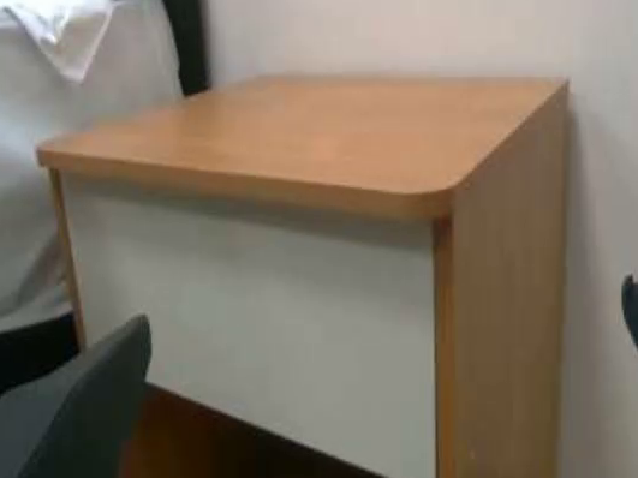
Am I right that the surface at (x=278, y=127) is closer to the camera than the surface at (x=228, y=437), or not? Return a boolean.
True

Say how far the surface at (x=480, y=203) is from the surface at (x=228, y=437). (Unit: mm) No need to be exact. Write numbers in words.
Five hundred eleven millimetres

Tell me: the surface at (x=156, y=147) or the surface at (x=486, y=356), which is nearer the camera?
The surface at (x=486, y=356)

Work out whether the surface at (x=480, y=203) or the surface at (x=315, y=467) is the more distant one.
The surface at (x=315, y=467)

Can you measure the surface at (x=315, y=467) to the surface at (x=278, y=127) (mm)? No need to be exact. Write numbers in words.
Four hundred five millimetres

